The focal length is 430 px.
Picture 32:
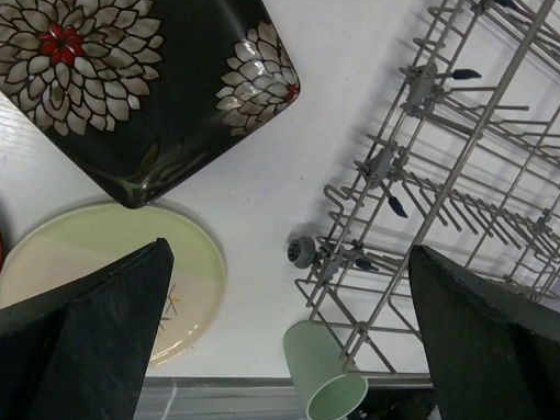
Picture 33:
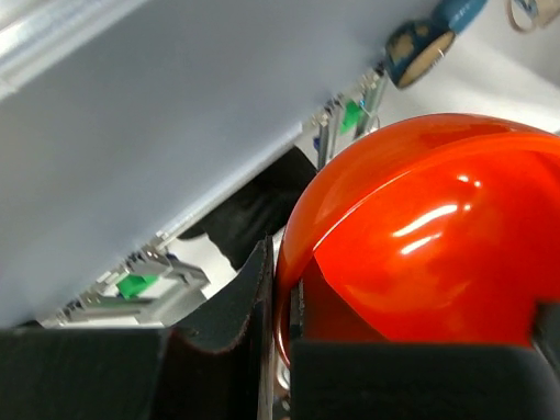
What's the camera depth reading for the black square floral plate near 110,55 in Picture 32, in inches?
13.1
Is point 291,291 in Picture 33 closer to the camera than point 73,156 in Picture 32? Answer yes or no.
Yes.
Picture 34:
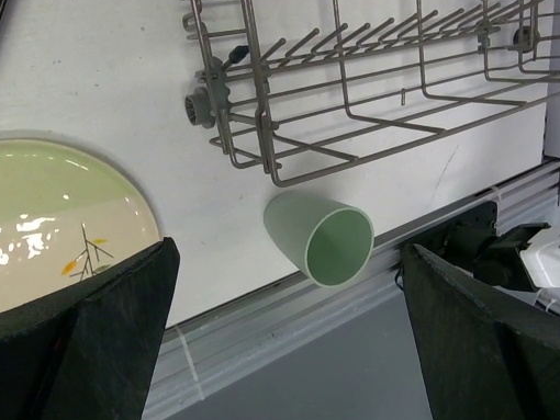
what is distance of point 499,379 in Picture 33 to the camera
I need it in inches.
1.2
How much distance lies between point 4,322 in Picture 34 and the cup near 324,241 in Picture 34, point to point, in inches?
15.0
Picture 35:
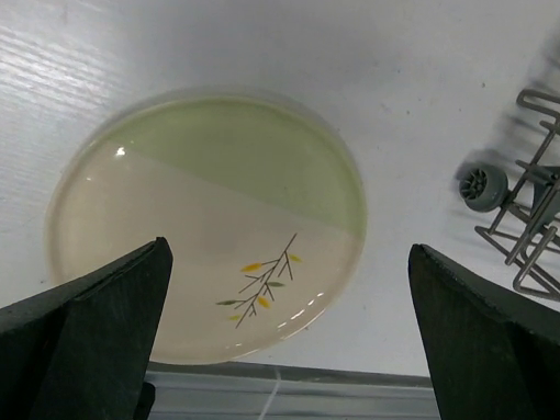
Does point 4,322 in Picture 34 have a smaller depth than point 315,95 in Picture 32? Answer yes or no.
Yes.
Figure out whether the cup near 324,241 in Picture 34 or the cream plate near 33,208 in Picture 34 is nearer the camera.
cream plate
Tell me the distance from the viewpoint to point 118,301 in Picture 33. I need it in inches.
32.4
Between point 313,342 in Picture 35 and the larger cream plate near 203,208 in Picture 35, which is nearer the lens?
larger cream plate near 203,208 in Picture 35
